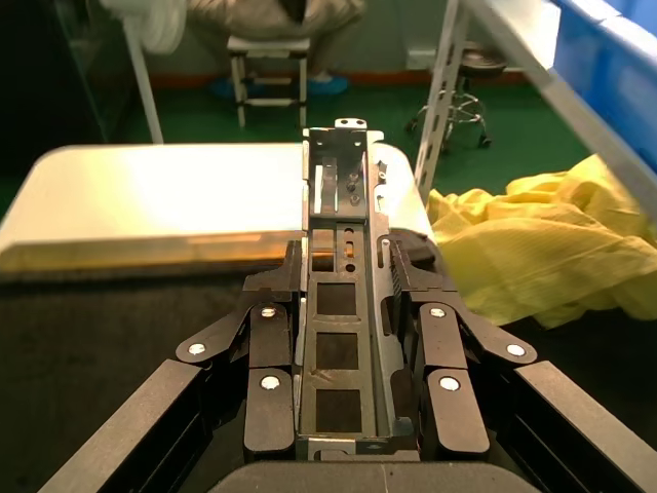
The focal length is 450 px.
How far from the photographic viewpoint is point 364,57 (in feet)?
8.279

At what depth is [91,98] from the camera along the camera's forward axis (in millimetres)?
1716

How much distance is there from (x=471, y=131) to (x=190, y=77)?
1.559 metres

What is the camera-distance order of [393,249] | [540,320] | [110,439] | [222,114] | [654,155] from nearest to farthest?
[110,439] → [393,249] → [654,155] → [540,320] → [222,114]

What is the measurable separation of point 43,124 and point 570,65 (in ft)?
6.289

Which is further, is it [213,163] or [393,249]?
[213,163]

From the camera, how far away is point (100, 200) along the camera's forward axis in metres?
0.619

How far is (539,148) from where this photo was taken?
229.3cm

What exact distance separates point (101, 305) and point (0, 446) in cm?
15.2

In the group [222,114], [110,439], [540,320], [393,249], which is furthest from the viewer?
[222,114]

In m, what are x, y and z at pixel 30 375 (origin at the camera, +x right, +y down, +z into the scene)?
(-0.281, 0.122, 0.413)

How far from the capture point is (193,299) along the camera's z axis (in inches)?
19.13

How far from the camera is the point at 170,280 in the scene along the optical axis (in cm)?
50.1

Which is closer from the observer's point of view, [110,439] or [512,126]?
[110,439]

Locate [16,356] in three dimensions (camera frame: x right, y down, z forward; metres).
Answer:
(-0.303, 0.107, 0.426)

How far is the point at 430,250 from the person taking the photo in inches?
22.26

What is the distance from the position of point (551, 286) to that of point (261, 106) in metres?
2.081

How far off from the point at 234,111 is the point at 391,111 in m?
0.837

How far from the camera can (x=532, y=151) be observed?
2269 mm

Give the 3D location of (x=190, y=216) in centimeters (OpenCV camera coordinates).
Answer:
(-18.8, -4.1, 60.8)

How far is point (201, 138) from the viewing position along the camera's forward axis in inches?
84.97

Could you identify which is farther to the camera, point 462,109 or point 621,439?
point 462,109

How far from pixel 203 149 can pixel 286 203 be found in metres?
0.191
